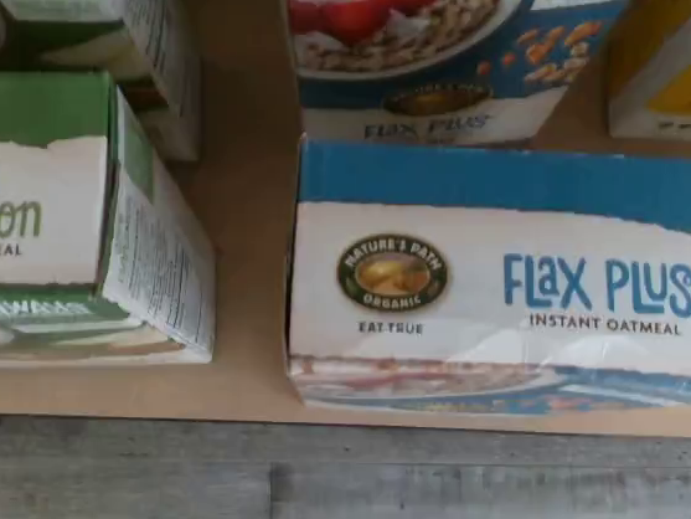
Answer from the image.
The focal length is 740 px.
Input: 100 millimeters: is the surface at (659, 281) farther than that from the camera?
Output: yes
Input: Tell me how far into the scene the surface at (646, 210) sits, measured from the camera.
Output: 204 millimeters
Input: Which is the more faraway one, the surface at (3, 122) or the surface at (223, 247)?
Output: the surface at (223, 247)
Input: What's the distance from my viewpoint to the surface at (39, 169)?
Output: 204 millimeters
Input: Range to the surface at (328, 278)?
Output: 197 millimeters
